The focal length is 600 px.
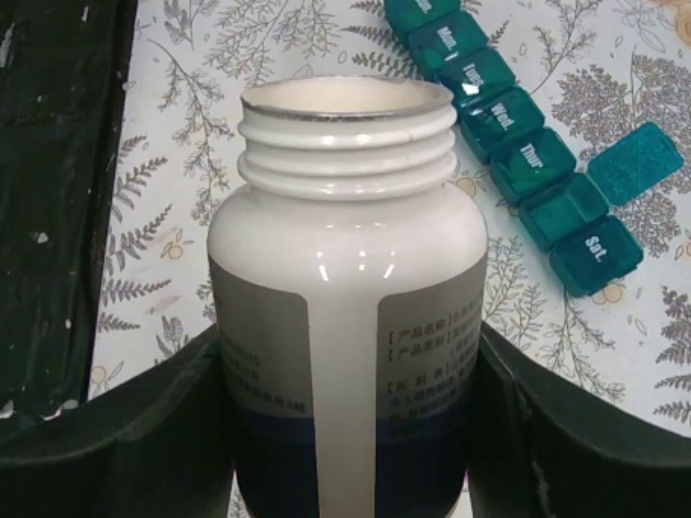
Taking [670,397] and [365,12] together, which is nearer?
[670,397]

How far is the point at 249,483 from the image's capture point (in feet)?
0.379

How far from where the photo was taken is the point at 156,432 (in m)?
0.081

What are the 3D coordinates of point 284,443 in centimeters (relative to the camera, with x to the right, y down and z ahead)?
(-1.0, 3.2, 10.3)

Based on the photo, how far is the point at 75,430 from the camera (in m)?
0.078

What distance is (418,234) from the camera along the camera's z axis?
91mm

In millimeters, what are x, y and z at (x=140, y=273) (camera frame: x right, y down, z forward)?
(-109, 8, 318)

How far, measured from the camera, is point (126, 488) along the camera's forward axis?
0.234 feet

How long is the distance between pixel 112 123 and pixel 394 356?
30.6 cm

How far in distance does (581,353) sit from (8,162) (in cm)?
33.1

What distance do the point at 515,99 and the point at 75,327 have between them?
0.263 meters

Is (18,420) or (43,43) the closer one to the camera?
(18,420)

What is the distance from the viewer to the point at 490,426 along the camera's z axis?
109 millimetres

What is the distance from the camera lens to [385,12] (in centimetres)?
34.5

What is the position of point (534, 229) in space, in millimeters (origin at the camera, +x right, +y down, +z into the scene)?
(98, -15, 306)

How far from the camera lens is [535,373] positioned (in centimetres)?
10.2

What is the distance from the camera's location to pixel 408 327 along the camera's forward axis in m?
0.092

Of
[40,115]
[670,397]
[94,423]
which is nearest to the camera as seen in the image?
[94,423]

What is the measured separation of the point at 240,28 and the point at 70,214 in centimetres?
14.9

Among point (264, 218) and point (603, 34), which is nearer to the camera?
point (264, 218)

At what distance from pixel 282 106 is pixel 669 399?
10.74 inches

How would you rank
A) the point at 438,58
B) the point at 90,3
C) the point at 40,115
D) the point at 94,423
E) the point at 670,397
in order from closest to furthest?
1. the point at 94,423
2. the point at 670,397
3. the point at 438,58
4. the point at 40,115
5. the point at 90,3

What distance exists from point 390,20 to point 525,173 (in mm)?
122
